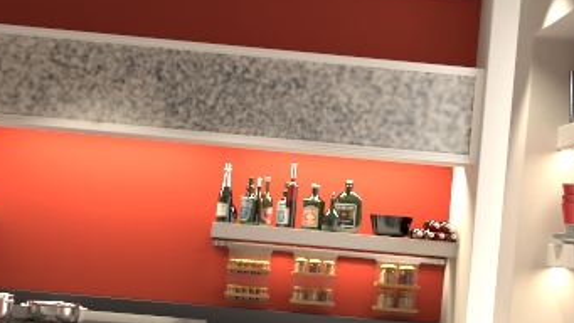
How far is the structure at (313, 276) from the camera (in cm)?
856.9
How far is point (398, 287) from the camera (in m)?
8.53
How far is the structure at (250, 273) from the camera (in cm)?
854.7
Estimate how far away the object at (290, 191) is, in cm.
841.3
